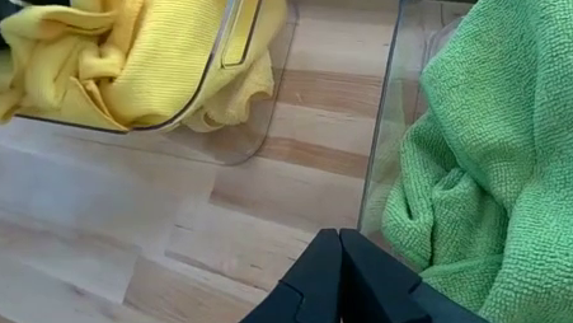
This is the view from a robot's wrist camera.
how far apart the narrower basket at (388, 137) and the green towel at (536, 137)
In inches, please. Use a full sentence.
From the narrower basket at (388, 137) to the green towel at (536, 137) it is 4.1 in.
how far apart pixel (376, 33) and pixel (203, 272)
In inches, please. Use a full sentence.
From pixel (376, 33) to pixel (203, 272) it is 8.6 in.
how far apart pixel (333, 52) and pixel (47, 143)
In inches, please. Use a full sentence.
From pixel (333, 52) to pixel (47, 143) it is 10.7 in.
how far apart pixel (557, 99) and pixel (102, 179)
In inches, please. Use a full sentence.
From pixel (557, 99) to pixel (102, 179) it is 12.9 in.
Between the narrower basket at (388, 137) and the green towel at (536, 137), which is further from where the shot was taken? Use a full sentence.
Of the green towel at (536, 137) and the narrower basket at (388, 137), the one farther from the camera is the narrower basket.
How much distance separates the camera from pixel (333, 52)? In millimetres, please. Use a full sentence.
From where the picture was taken, pixel (333, 52) is about 317 mm away.
